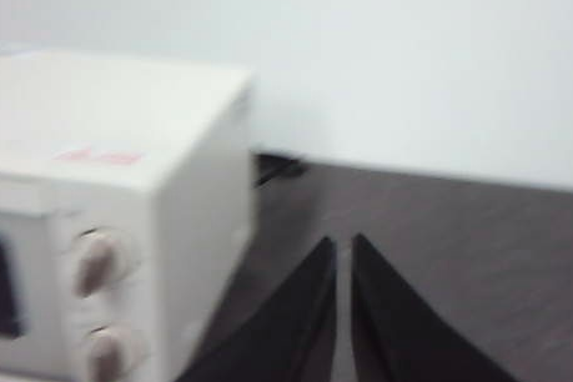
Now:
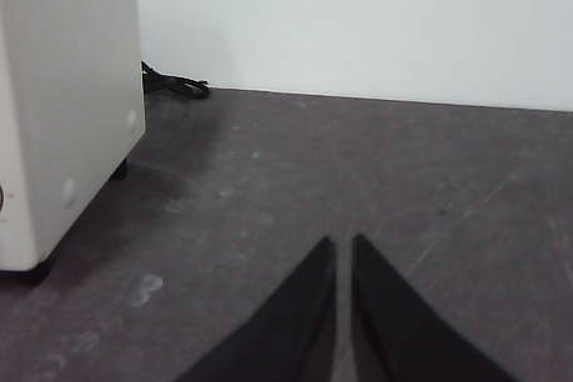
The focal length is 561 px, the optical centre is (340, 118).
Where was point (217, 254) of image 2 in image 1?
hidden
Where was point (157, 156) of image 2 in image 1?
[258, 251]
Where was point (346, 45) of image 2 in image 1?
[437, 129]
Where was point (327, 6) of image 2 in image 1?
[421, 93]
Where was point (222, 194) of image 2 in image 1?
hidden
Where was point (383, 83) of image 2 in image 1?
[473, 166]
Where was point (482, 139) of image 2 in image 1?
[572, 243]
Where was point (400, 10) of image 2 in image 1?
[494, 100]
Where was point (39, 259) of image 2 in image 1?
out of view
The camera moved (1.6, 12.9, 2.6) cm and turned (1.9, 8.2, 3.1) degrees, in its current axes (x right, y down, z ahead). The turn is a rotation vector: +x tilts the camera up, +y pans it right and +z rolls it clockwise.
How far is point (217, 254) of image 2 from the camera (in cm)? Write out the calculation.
In image 1: hidden, so can't triangulate
Estimated depth ≈ 40.5 cm
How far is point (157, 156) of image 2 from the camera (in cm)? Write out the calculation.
In image 1: (258, 251)
Lens distortion: small
With the camera's turn undone = (258, 251) rotated by (-1.9, -8.2, -3.1) degrees = (181, 282)
Shift in y = 282 - 156 = 126 px
Pixels from centre = 282 - 118 = 164 px
Depth = (focal length * move down - pixels from centre * move ahead) / shift = (561 * 12.9 - 164 * 2.6) / 126 = (7236.9 - 426.4) / 126 = 6810.5 / 126 = 54.1 cm
